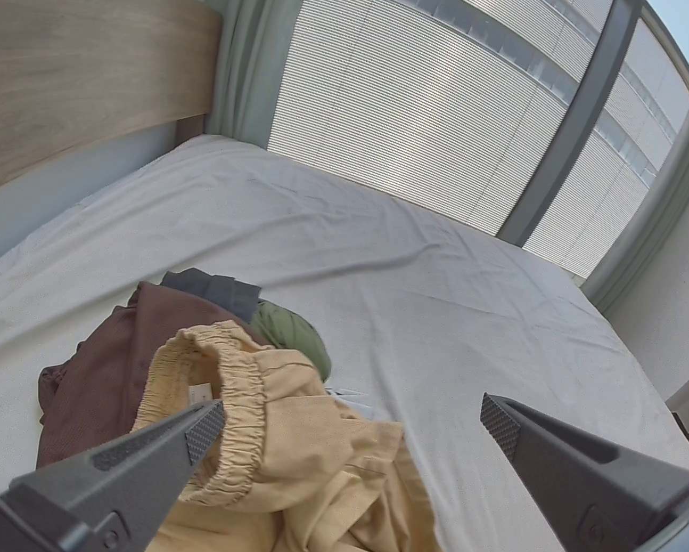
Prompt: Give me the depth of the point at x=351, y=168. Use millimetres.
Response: 1194 millimetres

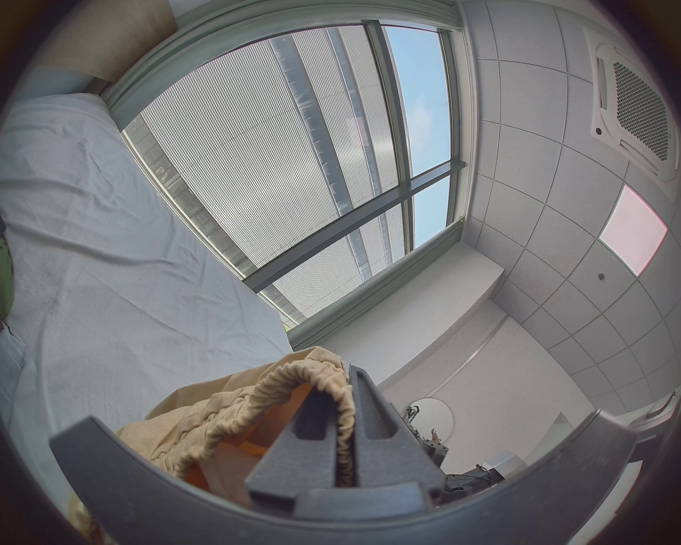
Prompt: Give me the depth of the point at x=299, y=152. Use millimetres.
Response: 1044 millimetres

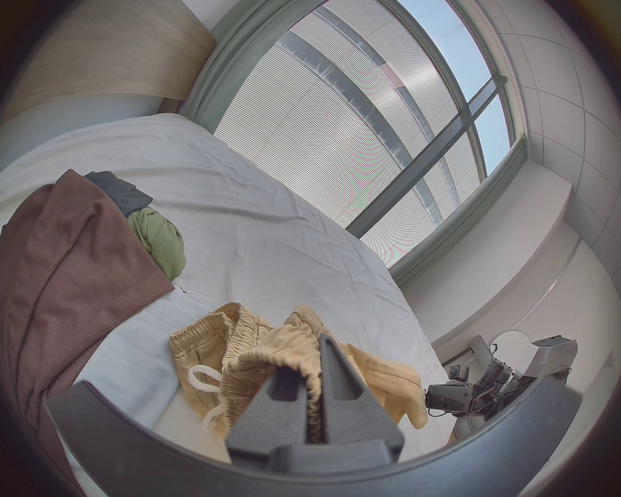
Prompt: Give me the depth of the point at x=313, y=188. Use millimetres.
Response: 1240 millimetres

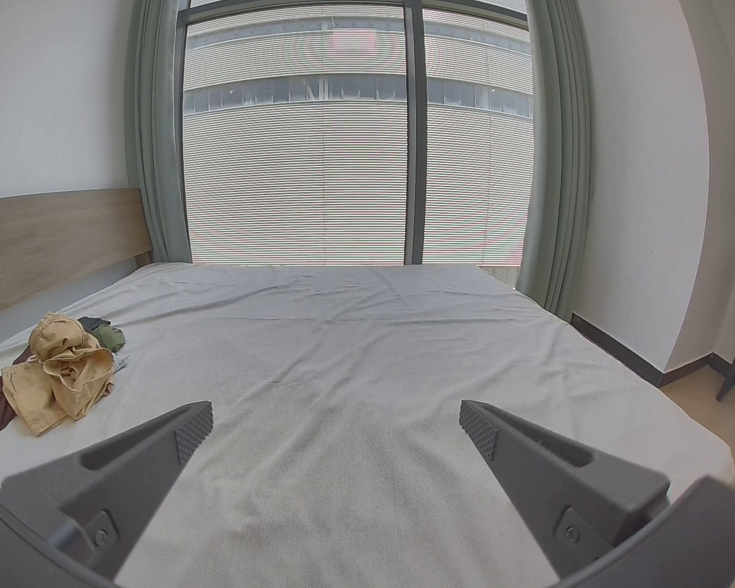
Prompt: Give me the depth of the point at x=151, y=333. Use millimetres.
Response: 657 millimetres

